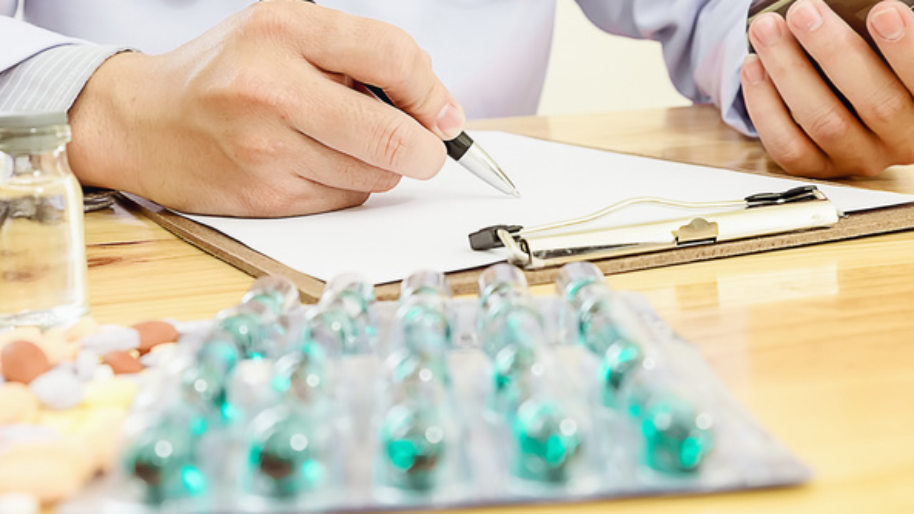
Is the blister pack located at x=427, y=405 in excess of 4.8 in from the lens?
yes
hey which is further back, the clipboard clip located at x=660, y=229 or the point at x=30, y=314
the clipboard clip located at x=660, y=229
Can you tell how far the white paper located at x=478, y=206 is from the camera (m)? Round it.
0.53 m
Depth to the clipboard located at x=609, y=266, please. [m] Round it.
0.45 m
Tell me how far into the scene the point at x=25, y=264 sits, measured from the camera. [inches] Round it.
16 in
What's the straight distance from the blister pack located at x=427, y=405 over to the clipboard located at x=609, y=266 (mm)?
163 mm
